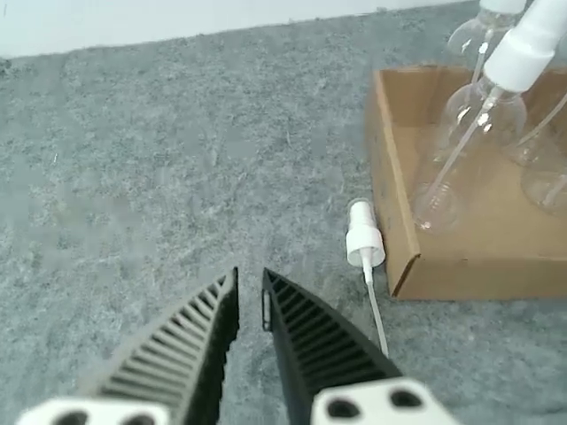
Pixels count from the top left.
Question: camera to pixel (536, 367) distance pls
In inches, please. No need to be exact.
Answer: Roughly 9 inches from the viewpoint.

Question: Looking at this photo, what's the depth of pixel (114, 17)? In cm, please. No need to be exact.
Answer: About 40 centimeters from the camera.

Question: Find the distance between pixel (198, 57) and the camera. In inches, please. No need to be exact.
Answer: Close to 16 inches.

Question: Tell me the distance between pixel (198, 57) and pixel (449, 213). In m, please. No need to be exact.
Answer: My estimate is 0.29 meters.

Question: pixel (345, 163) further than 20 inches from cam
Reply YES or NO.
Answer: NO.

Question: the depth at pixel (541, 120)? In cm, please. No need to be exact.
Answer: 30 centimeters from the camera.

